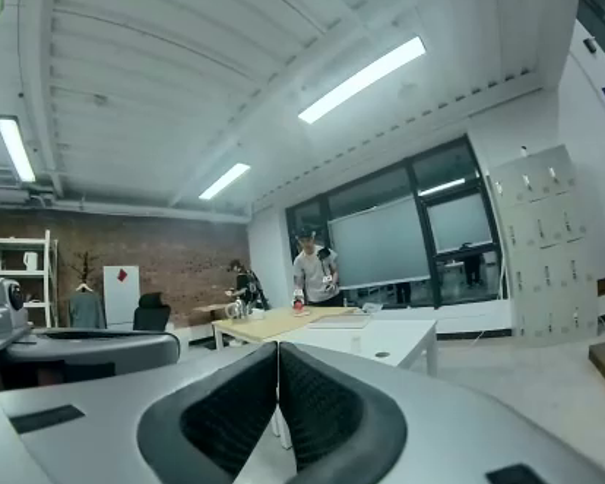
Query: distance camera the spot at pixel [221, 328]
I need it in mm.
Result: Approximately 1838mm.
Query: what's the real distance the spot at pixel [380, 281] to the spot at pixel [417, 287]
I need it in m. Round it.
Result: Approximately 0.59m.
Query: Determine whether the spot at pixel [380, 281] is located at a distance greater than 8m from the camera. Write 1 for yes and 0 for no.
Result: 0
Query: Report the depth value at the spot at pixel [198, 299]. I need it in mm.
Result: Approximately 4050mm.
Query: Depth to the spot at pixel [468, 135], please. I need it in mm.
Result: Approximately 2438mm.
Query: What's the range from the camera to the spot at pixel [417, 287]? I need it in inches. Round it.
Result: Approximately 124in.
